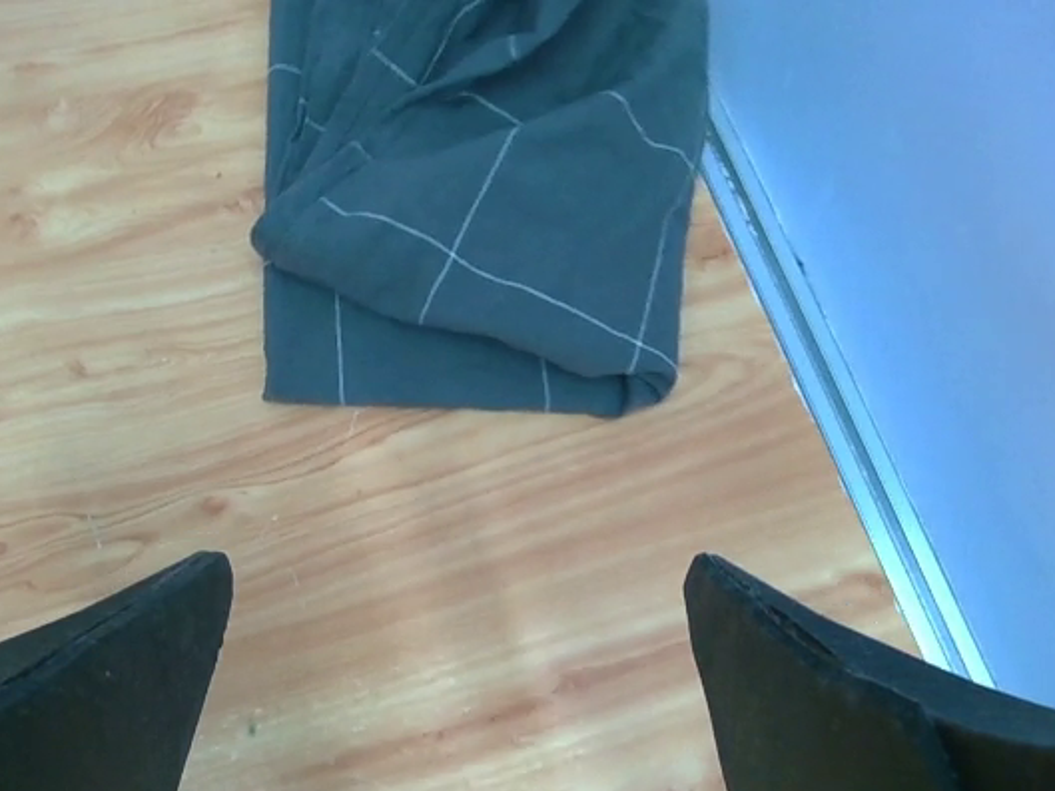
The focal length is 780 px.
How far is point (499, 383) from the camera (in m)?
0.331
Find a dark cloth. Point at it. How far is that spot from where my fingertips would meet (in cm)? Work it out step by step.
Where the fingertips would meet: at (455, 575), depth ≈ 14.9 cm
Dark cloth: at (469, 230), depth ≈ 31.0 cm
Ahead = object depth - fingertip depth = 31.0 - 14.9 = 16.1 cm
Right of the fingertips ≈ -0.1 cm
Down from the fingertips ≈ -11.7 cm
Straight-line distance = sqrt(ahead^2 + right^2 + down^2) = sqrt(16.1^2 + (-0.1)^2 + (-11.7)^2) = 19.9 cm
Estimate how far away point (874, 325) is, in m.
0.382
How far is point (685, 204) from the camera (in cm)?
35.0
